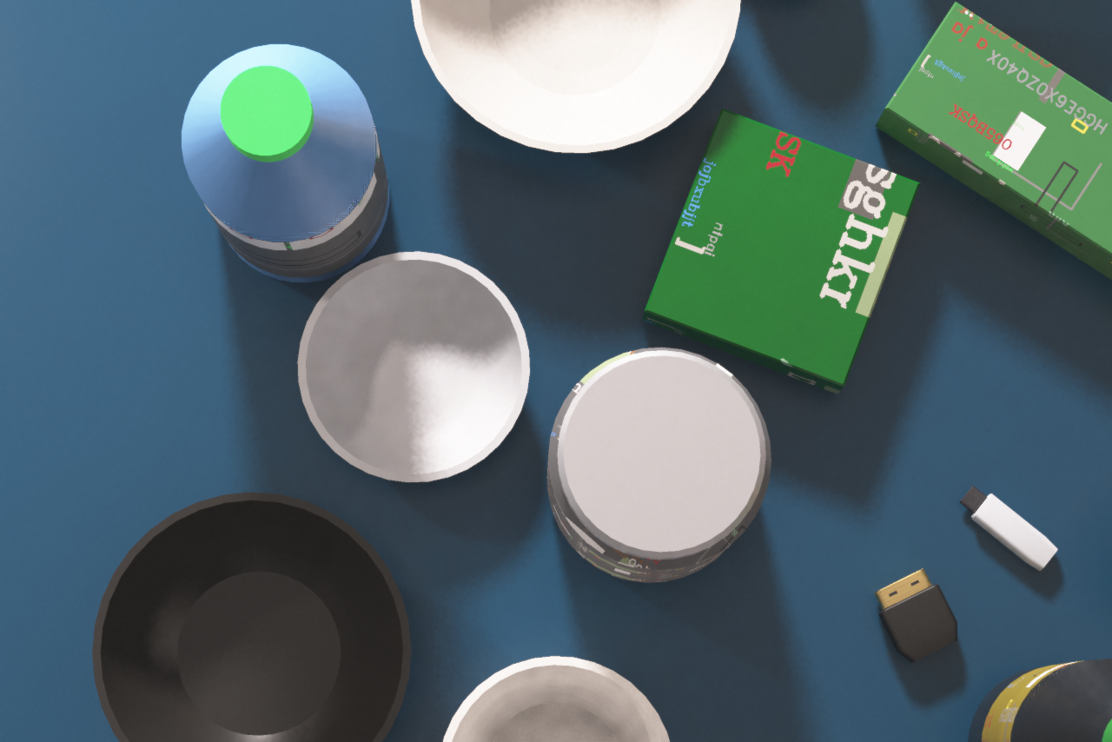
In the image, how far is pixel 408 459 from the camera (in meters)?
1.290

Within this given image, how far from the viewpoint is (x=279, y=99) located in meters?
1.133

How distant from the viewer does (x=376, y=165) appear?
3.975 feet

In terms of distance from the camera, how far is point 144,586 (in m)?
1.276

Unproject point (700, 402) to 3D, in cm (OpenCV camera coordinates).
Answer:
(4.9, 1.1, 117.9)

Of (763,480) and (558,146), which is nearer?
(763,480)

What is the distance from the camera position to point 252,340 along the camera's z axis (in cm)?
130.6

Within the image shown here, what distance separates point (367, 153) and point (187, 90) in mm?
156

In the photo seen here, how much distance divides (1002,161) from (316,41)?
0.867ft

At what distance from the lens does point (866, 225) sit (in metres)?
1.283

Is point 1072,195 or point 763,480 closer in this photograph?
point 763,480

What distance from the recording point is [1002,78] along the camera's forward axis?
1280 millimetres

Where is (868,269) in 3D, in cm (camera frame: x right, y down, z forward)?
(11.6, -3.8, 128.2)

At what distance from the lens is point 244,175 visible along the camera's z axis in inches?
45.71

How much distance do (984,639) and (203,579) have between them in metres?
0.293

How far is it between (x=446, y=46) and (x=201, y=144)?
15.1cm

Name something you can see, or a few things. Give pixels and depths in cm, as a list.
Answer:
- plug (916,616): 128.5 cm
- box (780,251): 128.2 cm
